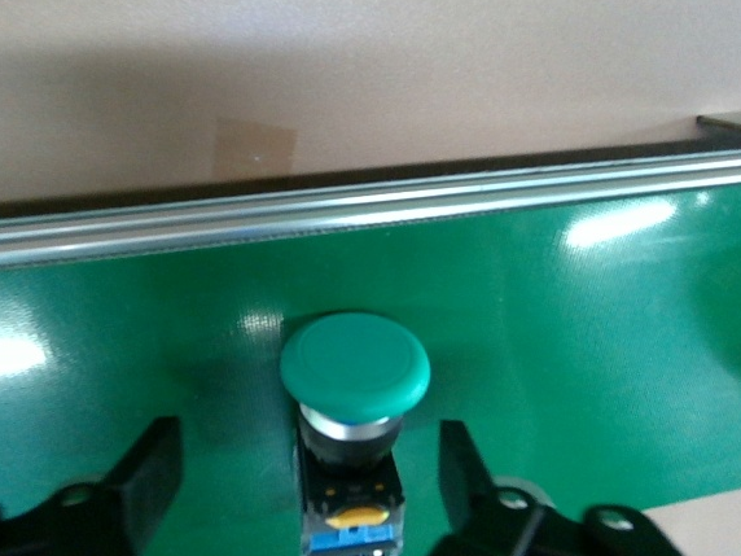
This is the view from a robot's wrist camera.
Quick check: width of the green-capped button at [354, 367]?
4.1 centimeters
